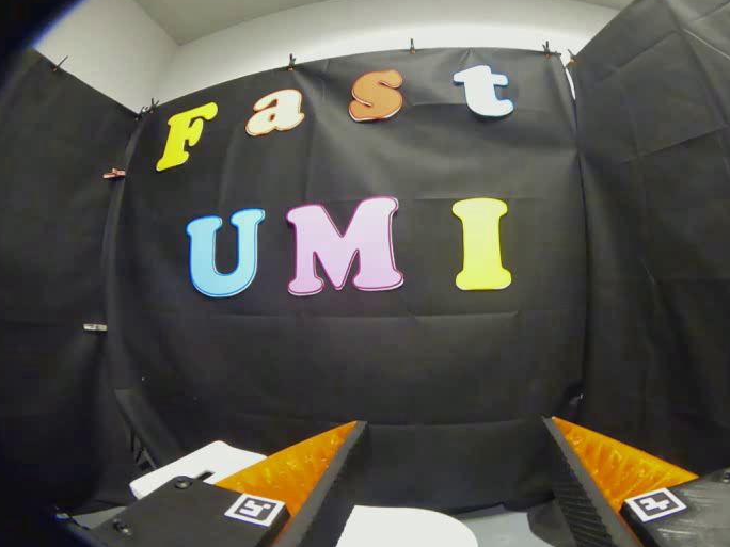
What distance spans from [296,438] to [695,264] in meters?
1.245

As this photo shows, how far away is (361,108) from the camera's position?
3.668 ft

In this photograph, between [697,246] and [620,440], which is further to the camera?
[620,440]

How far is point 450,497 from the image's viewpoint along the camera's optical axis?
89.1 centimetres

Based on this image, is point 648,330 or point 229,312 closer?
point 648,330

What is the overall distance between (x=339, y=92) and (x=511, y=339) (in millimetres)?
1152

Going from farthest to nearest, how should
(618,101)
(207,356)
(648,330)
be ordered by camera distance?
(207,356), (618,101), (648,330)

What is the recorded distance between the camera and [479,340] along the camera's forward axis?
0.940 metres

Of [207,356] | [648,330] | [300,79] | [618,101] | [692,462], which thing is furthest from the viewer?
[300,79]

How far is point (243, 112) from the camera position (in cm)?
121.1

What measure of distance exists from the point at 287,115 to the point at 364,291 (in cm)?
80.3

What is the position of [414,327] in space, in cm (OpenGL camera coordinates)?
(13.7, -17.7, -97.7)

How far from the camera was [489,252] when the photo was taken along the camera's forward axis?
3.191 ft

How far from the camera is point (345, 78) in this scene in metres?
1.144

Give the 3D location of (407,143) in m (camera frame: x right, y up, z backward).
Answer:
(0.118, 0.492, -1.079)

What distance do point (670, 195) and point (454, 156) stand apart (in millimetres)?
669

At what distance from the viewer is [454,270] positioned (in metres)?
0.984

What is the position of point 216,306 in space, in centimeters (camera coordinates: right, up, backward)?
(-51.0, -12.0, -110.5)

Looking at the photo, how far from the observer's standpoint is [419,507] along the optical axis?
0.904 metres

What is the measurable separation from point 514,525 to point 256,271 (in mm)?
1387

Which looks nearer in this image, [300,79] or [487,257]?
[487,257]

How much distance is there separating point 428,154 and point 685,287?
2.871ft

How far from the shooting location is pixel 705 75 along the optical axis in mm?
374
